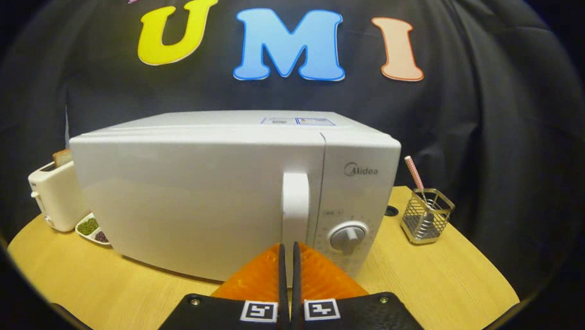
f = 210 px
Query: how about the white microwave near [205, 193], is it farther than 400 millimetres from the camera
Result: Nope.
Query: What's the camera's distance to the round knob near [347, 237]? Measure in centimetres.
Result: It's 20 centimetres away.
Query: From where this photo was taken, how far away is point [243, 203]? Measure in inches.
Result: Estimated at 7 inches.
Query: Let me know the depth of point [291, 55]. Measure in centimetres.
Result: Estimated at 55 centimetres.
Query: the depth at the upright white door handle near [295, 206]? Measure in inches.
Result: Roughly 6 inches from the viewpoint.
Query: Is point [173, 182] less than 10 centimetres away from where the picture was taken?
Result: Nope.
